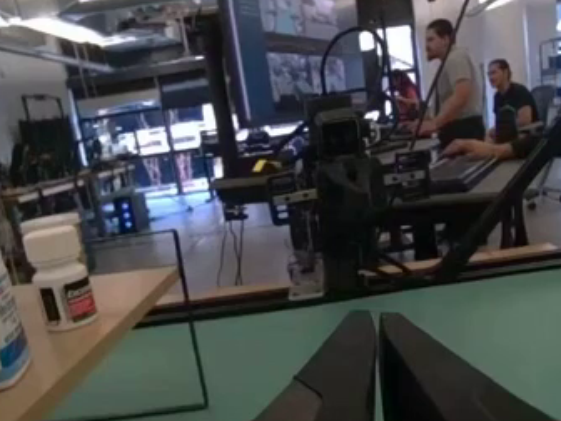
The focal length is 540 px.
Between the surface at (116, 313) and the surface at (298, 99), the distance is 40 in.
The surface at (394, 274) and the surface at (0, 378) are 24 in apart.
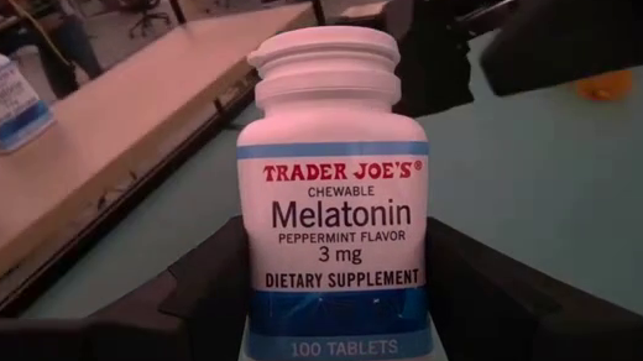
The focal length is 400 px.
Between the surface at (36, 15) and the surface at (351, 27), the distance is 140 in.
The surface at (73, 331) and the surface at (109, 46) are 167 in apart.
